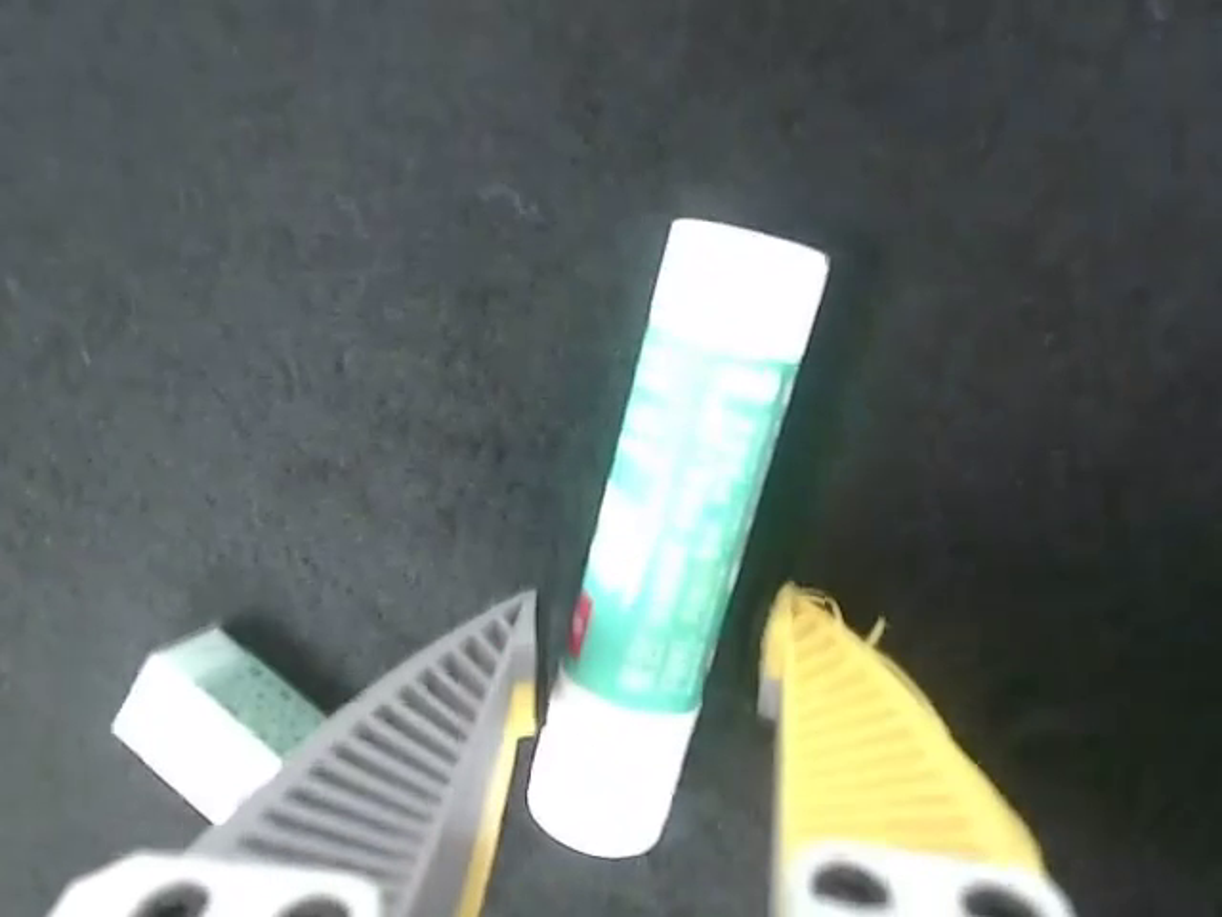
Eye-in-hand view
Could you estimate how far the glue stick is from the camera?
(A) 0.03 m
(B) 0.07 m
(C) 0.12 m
C
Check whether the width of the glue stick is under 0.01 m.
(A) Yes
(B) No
B
